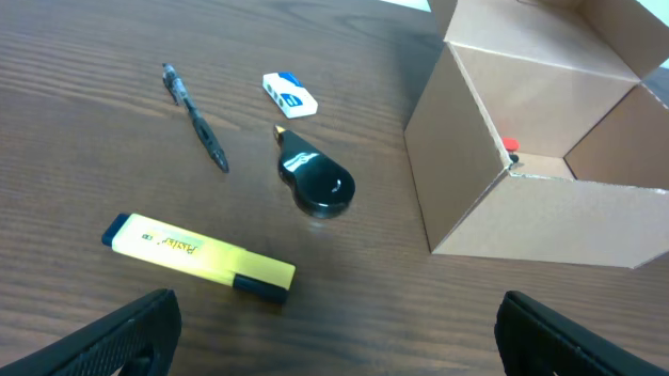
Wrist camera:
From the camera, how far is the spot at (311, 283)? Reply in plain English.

The distance between the lens and the spot at (311, 283) is 22.7 centimetres.

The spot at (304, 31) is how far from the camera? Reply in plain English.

The spot at (304, 31) sits 43.1 centimetres from the camera.

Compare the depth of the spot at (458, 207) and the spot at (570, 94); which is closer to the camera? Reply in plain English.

In the comparison between the spot at (458, 207) and the spot at (570, 94), the closer to the camera is the spot at (458, 207).

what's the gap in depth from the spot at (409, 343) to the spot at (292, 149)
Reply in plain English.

Along the optical axis, the spot at (292, 149) is offset behind the spot at (409, 343) by 6.3 centimetres.

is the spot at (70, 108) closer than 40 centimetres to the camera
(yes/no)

yes

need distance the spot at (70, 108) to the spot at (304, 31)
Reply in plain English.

A straight line from the spot at (70, 108) to the spot at (304, 31) would be 26.8 centimetres long.

